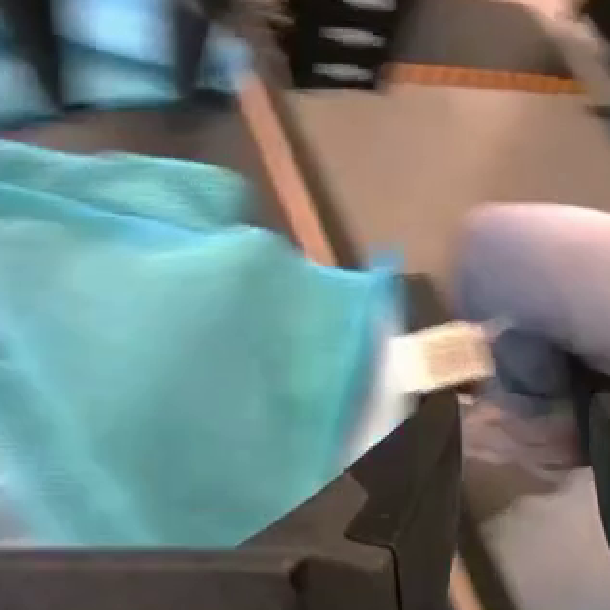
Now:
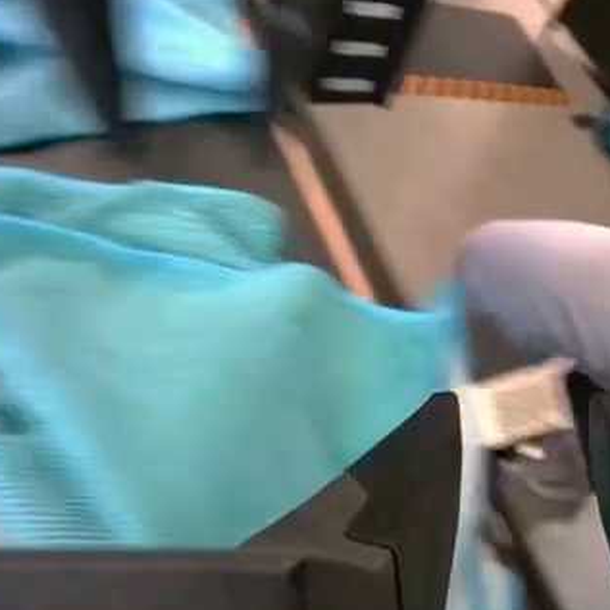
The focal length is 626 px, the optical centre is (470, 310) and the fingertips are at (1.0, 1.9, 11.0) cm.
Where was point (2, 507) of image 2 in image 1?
out of view
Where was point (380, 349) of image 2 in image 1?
[323, 304]
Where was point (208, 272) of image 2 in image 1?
[166, 232]
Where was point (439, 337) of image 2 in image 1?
[374, 293]
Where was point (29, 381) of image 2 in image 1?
out of view
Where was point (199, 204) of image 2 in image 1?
[160, 173]
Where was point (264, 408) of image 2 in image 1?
[207, 350]
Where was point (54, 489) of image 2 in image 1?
[14, 414]
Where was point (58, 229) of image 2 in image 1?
[27, 191]
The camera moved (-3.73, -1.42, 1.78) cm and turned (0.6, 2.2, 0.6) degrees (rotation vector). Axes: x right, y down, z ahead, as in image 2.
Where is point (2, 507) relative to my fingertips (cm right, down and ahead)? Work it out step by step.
Match in image 1: out of view, so can't triangulate
Depth by eye ≈ 16.2 cm
Right of the camera ≈ -12.3 cm
Down from the camera ≈ 5.2 cm
From the fingertips = (right, down, depth) − fingertips = (-12.3, 5.2, 16.2) − (1.0, 1.9, 11.0) = (-13.3, 3.3, 5.2) cm
Between the fingers? no
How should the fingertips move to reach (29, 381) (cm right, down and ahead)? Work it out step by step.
Match in image 1: out of view, so can't triangulate
Depth by eye ≈ 18.2 cm
Right of the camera ≈ -13.0 cm
Down from the camera ≈ 2.1 cm
From the fingertips = (right, down, depth) − fingertips = (-13.0, 2.1, 18.2) − (1.0, 1.9, 11.0) = (-14.0, 0.2, 7.2) cm
Between the fingers? no
